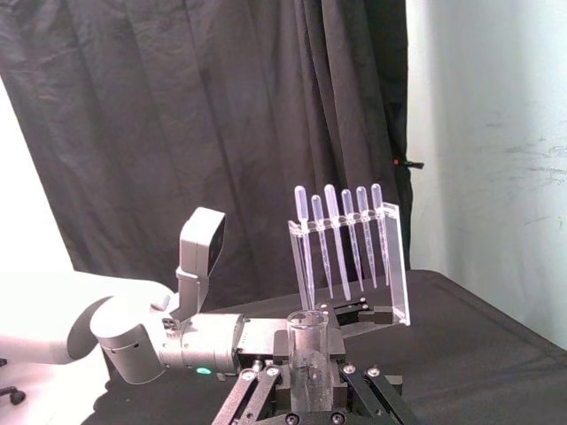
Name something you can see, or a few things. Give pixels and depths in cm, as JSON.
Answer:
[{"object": "test tube", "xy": [308, 361], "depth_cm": 14.6}]

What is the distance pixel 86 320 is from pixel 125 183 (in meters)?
0.934

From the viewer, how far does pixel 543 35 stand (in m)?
0.681

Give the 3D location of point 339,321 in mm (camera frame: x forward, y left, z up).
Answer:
(357, -54, -106)

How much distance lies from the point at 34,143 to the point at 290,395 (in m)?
1.417

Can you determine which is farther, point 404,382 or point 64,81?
point 64,81

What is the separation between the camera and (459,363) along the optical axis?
0.440 meters

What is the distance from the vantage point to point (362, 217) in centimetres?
51.5

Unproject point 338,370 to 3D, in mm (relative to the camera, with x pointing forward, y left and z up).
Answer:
(148, -22, -65)

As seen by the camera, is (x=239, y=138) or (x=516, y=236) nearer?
(x=516, y=236)

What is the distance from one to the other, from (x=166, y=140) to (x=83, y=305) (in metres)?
0.892

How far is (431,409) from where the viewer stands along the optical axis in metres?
0.377

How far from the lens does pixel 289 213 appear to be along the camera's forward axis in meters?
1.198

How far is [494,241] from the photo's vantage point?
949 mm

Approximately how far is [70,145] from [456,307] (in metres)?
1.269

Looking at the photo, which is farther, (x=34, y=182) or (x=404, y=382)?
(x=34, y=182)

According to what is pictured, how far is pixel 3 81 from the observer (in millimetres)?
1165

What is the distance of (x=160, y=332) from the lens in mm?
340
